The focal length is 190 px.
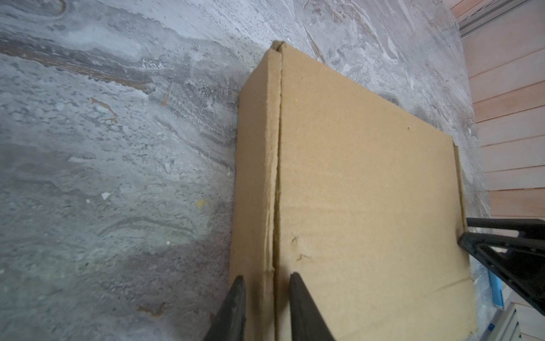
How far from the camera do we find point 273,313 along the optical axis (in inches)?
3.60

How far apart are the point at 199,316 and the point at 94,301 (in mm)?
57

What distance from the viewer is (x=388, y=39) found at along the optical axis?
0.987 ft

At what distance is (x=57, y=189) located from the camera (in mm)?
96

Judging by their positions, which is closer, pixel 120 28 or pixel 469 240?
pixel 120 28

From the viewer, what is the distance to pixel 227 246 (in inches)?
5.33

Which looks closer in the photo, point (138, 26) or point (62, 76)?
point (62, 76)

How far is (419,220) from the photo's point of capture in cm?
17.4

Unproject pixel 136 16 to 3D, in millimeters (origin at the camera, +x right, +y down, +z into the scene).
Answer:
(-83, -96, 123)

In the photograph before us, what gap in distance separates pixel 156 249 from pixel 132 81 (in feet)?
0.32

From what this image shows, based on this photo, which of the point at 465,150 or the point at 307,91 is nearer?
the point at 307,91

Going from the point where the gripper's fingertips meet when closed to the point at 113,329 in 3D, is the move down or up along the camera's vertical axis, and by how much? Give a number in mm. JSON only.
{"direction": "down", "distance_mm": 24}

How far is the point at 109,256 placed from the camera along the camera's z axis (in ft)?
0.34

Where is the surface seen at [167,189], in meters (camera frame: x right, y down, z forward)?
(-0.063, 0.008, 0.121)

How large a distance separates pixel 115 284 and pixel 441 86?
0.59 metres

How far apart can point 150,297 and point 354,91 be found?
187mm

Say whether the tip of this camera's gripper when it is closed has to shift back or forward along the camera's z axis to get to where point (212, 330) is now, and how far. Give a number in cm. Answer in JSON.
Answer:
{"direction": "back", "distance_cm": 3.1}

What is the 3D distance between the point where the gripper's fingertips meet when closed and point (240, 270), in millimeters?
24

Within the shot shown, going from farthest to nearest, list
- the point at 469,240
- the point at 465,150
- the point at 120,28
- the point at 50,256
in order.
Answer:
the point at 465,150 > the point at 469,240 > the point at 120,28 > the point at 50,256

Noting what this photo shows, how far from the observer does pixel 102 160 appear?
106 millimetres

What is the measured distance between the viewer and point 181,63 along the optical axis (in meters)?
0.13

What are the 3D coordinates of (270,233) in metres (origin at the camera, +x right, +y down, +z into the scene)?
(0.002, 0.027, 0.096)

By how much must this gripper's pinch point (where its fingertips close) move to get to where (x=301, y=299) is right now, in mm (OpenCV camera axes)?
(14, -6, -19)

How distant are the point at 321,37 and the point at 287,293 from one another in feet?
0.79

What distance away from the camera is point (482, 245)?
0.20m

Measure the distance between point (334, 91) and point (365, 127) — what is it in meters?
0.04

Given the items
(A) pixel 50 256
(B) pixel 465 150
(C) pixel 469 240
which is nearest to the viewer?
(A) pixel 50 256
